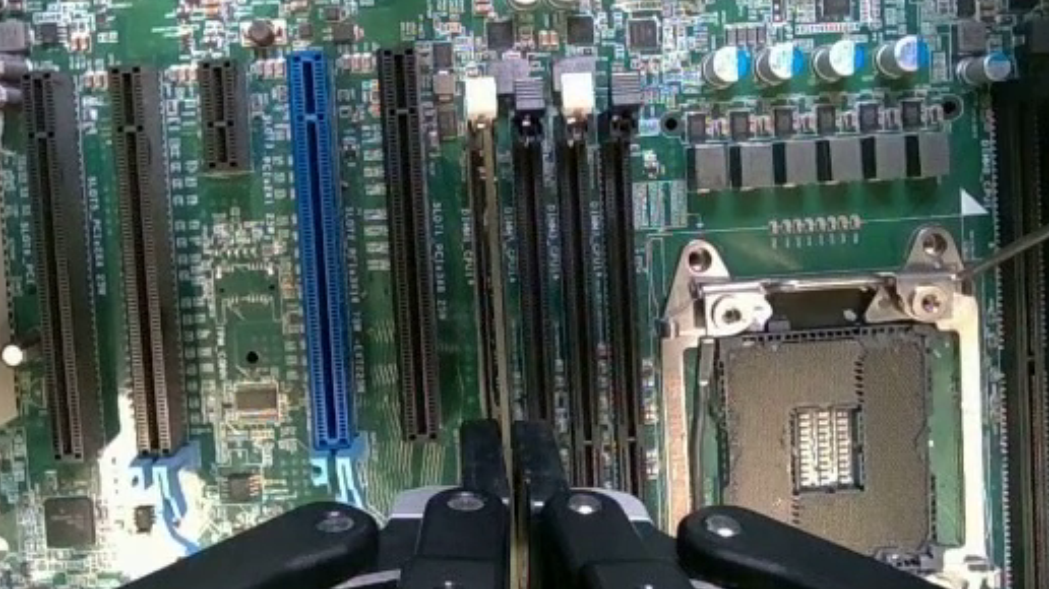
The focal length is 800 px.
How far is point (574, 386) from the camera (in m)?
0.189
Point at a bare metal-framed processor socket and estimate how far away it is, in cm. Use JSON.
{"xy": [824, 429], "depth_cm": 19.1}
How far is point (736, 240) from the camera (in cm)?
19.1
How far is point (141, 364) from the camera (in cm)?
18.9
